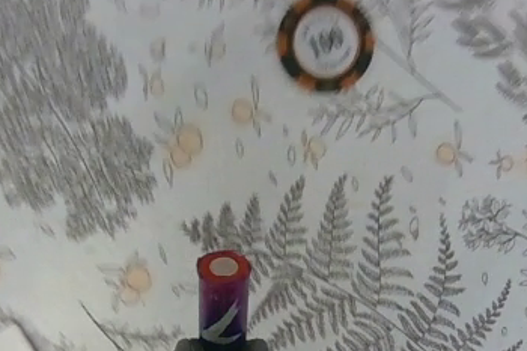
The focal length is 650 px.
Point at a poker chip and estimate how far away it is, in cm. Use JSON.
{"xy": [325, 44], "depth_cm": 26.2}
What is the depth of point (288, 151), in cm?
26.8
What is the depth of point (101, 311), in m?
0.267
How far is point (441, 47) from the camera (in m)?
0.269
